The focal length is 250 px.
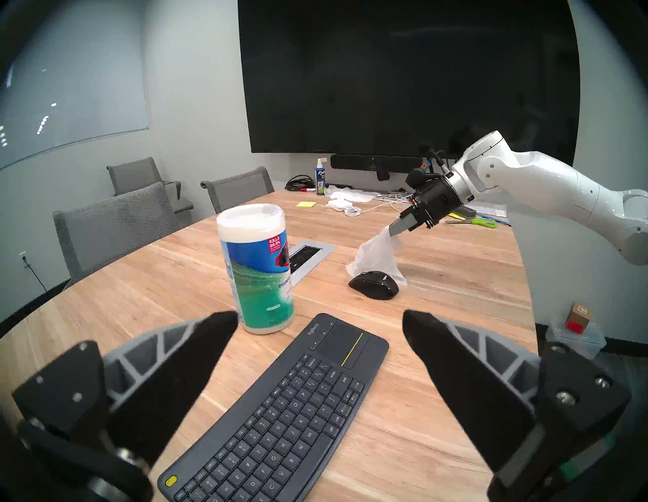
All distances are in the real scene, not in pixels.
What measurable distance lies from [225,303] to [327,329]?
0.24m

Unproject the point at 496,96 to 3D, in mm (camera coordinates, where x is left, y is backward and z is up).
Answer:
(-698, -847, 612)

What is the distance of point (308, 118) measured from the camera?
4.168 feet

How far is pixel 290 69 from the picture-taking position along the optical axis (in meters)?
1.20

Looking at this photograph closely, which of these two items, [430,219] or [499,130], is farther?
[499,130]

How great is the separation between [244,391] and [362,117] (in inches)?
47.42

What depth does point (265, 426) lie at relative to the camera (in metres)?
0.27

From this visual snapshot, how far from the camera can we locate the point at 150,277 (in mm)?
619

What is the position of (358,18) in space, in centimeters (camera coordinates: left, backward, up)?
(-16.5, -94.7, 104.4)

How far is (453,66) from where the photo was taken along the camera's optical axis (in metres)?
0.87

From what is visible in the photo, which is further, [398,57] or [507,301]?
[398,57]

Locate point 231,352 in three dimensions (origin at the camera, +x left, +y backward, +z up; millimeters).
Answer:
(153, -399, -174)

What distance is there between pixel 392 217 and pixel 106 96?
8.637 feet

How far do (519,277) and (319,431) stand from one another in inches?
23.34

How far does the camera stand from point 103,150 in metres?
1.84

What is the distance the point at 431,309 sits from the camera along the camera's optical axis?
18.91 inches

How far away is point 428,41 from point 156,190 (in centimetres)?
129.0

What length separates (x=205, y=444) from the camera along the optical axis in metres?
0.25

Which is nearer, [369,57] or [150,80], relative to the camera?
[369,57]

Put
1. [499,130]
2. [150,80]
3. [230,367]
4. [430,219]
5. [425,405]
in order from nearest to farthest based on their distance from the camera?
[425,405] → [230,367] → [430,219] → [499,130] → [150,80]

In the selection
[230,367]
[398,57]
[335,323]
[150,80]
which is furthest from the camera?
[150,80]

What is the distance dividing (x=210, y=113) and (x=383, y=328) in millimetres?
1989

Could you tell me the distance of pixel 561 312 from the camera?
3.679 feet
